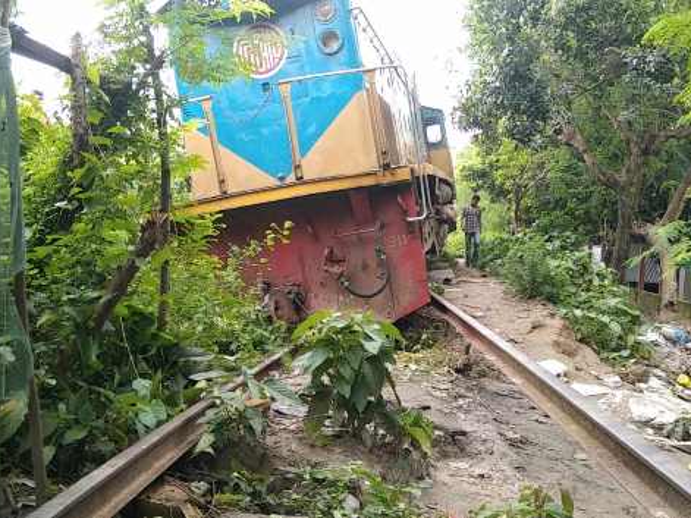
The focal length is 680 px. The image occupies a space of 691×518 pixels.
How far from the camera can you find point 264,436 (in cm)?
348

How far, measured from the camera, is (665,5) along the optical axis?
29.3 feet

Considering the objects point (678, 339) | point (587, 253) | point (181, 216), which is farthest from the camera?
point (587, 253)

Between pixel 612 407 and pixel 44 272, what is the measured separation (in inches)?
150

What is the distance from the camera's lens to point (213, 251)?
755cm

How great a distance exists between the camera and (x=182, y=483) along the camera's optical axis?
2.94 m

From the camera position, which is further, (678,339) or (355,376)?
(678,339)

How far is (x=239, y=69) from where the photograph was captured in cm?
403

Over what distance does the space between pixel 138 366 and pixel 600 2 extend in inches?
396

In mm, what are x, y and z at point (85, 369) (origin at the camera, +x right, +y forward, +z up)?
(-1281, 3337, -543)

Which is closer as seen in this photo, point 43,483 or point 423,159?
point 43,483

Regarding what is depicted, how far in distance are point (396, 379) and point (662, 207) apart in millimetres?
12157

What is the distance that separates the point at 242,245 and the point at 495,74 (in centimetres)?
724

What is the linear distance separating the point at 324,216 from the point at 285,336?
1.43 m

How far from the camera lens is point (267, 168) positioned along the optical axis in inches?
280

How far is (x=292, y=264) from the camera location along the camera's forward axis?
290 inches

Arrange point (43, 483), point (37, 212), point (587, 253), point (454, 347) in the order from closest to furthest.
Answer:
1. point (43, 483)
2. point (37, 212)
3. point (454, 347)
4. point (587, 253)

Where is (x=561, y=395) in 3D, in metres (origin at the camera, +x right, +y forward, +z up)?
(1.30, 4.14, -0.82)

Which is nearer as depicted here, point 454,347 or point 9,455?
point 9,455

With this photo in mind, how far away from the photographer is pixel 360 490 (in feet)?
10.1

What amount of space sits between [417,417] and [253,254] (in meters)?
2.92

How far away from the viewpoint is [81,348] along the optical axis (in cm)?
322

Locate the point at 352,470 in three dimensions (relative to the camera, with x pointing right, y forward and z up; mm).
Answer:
(34, 3172, -982)
